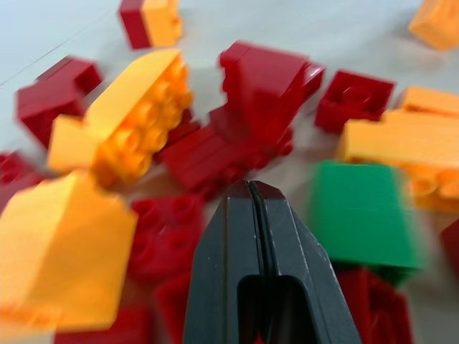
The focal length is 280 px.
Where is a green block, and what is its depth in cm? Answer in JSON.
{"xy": [359, 218], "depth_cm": 8.9}
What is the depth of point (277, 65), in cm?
11.8
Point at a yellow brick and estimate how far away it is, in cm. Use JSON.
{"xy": [66, 240], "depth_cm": 8.2}
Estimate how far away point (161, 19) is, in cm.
19.0
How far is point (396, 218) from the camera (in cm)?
8.8
